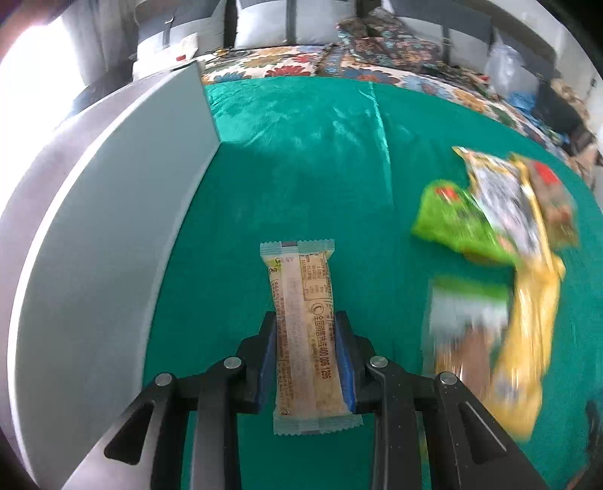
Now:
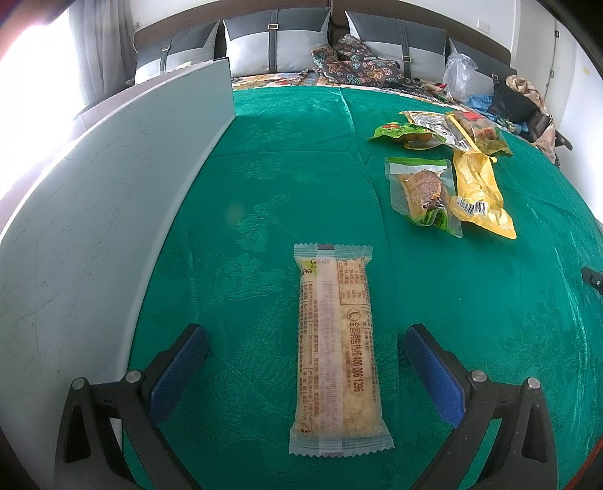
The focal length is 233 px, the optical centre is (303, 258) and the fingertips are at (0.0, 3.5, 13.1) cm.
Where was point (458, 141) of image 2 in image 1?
[529, 238]
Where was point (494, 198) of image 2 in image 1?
[539, 365]
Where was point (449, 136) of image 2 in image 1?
[521, 228]
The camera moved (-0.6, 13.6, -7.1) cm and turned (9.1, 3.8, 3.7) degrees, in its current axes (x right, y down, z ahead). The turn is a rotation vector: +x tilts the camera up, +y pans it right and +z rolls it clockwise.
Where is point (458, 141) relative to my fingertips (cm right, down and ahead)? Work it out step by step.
Match in image 1: (529, 238)
Lens distortion: too large to triangulate
Depth by eye ≈ 20.4 cm
Right of the camera ≈ 18.4 cm
Down from the camera ≈ -13.9 cm
Offset = (right, down, depth) - fingertips = (18.4, -13.9, 20.4) - (0.0, 3.5, 13.1) = (18.4, -17.4, 7.3) cm
Between the fingers? no
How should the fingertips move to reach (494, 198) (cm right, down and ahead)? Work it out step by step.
Match in image 1: (539, 365)
Lens distortion: too large to triangulate
Depth by eye ≈ 15.4 cm
Right of the camera ≈ 17.5 cm
Down from the camera ≈ -5.6 cm
Offset = (right, down, depth) - fingertips = (17.5, -5.6, 15.4) - (0.0, 3.5, 13.1) = (17.5, -9.1, 2.3) cm
Between the fingers? no
